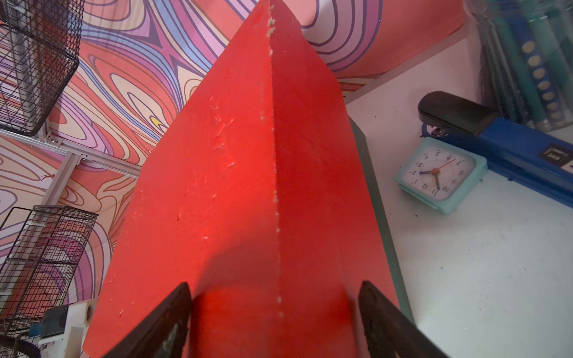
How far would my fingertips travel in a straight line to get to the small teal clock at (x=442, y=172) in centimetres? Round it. It's 22 centimeters.
